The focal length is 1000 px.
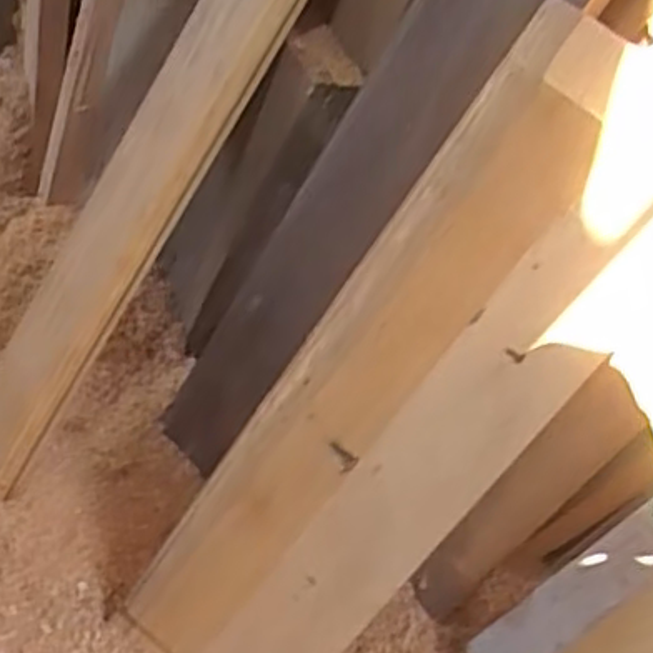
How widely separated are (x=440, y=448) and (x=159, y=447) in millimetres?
394

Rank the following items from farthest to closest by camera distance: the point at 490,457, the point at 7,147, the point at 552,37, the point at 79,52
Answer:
the point at 7,147, the point at 79,52, the point at 490,457, the point at 552,37

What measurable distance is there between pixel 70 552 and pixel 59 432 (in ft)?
0.477

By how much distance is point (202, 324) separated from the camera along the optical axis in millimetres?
1132

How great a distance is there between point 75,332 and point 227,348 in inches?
6.24

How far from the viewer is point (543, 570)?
3.289 ft

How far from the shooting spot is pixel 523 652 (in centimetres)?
99.2

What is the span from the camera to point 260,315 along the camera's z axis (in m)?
1.010

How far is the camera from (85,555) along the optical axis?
1.056 m

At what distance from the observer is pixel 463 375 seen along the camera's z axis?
81.8 centimetres

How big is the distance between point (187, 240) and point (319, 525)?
14.84 inches

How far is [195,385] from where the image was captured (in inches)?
42.67

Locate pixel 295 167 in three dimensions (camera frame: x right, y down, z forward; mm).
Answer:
(-31, -160, 1001)

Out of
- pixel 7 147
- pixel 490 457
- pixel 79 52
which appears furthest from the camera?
pixel 7 147

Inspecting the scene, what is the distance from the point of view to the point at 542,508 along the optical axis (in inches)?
37.27

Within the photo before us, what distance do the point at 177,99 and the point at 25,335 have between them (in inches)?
12.90

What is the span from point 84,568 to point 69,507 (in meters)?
0.076

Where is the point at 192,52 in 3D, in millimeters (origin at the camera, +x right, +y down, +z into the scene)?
(-132, -270, 976)

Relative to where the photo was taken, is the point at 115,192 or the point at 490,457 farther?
the point at 115,192

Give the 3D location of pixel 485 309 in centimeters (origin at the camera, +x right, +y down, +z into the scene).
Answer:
(12.6, -1.4, 79.7)

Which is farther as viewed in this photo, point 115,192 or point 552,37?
point 115,192

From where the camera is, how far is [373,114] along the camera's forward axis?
33.99 inches
